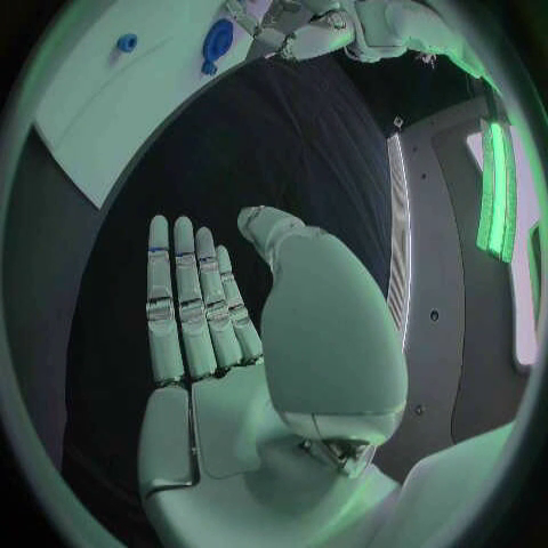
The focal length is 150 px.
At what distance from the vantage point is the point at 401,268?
1.67 m

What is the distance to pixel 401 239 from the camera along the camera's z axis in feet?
5.61

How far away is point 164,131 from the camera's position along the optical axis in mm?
163

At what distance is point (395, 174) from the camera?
1776mm

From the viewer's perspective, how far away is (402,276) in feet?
5.43
